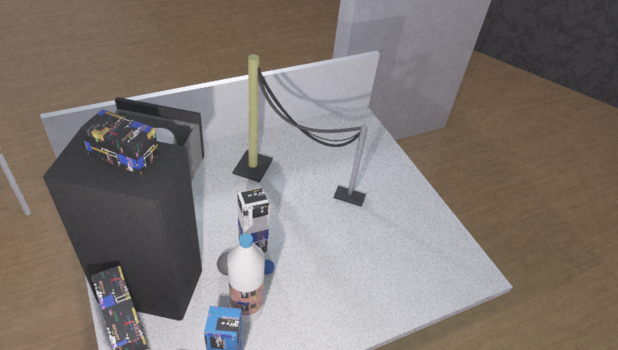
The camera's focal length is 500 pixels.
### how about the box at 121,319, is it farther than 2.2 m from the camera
No

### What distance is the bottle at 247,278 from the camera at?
Approx. 1.18 m

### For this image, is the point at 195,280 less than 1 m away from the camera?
No

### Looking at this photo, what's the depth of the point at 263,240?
Approx. 1.44 m

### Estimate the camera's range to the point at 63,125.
Approx. 1.51 m

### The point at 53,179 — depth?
Approx. 0.99 m

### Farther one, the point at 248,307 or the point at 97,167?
The point at 248,307

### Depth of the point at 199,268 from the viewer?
Approx. 1.39 m

